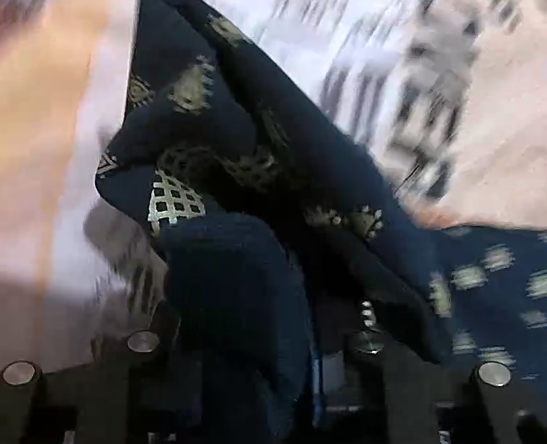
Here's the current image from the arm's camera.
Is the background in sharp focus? No, the background is blurry.
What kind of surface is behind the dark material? A pale printed surface, probably cloth
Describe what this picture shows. A bunched-up piece of dark navy fabric with a pale gold pattern fills the middle of the view, with part of it being held up by the gripper. Behind it is a pale, blurry printed surface in white, peach and grey. The dark gripper runs along the bottom edge, with several round silver-coloured fasteners on it.
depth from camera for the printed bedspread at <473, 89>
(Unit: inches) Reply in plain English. From the viewpoint of this photo, the printed bedspread at <473, 89> is 7.7 inches away.
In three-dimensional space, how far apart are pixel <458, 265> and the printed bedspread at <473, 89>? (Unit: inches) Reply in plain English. From pixel <458, 265> to the printed bedspread at <473, 89> it is 3.7 inches.
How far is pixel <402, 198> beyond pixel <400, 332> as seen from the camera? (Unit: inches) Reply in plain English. The depth of pixel <402, 198> exceeds that of pixel <400, 332> by 3.4 inches.
